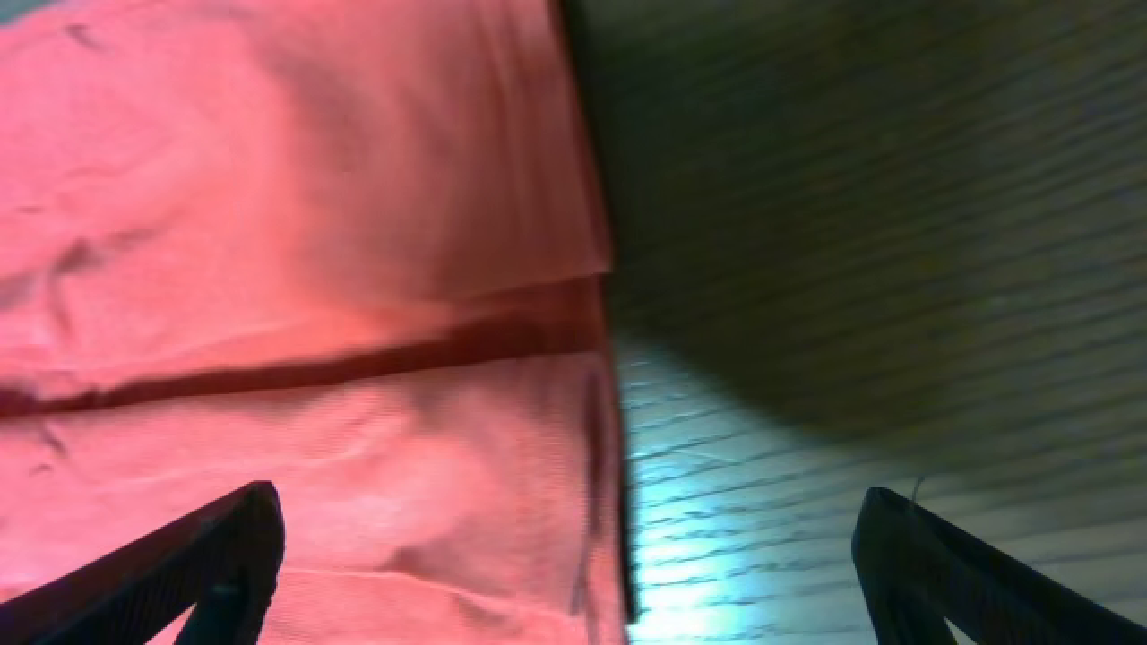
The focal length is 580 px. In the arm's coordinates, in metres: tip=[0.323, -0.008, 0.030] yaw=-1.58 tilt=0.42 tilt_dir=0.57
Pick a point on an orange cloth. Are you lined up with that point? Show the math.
Orange cloth: at (305, 257)
Going straight down, the gripper lands at: (607, 463)
Offset right in the image ≈ -0.074 m
Offset up in the image ≈ 0.046 m
Image right, in the arm's axes = (cos(yaw), sin(yaw)) = (cos(-1.58), sin(-1.58)) = (-0.009, -1.000)
Image up, in the arm's axes = (-sin(yaw), cos(yaw)) = (1.000, -0.009)
Move = offset right × image right + offset up × image up = -0.074 × (-0.009, -1.000) + 0.046 × (1.000, -0.009) = (0.047, 0.074) m
New position = tip + move = (0.323, -0.008) + (0.047, 0.074) = (0.370, 0.066) m
Distance to move = √(0.047² + 0.074²) = 0.088 m
Lined up (within 0.02 m)? 0.088 ≥ 0.02, so no
